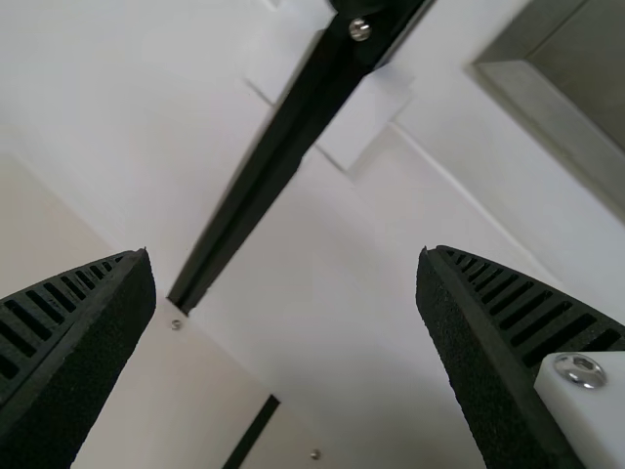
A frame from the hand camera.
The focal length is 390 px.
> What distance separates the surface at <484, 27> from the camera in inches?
about 12.6 inches
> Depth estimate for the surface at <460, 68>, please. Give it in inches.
about 13.5 inches
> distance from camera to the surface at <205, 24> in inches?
about 11.0 inches
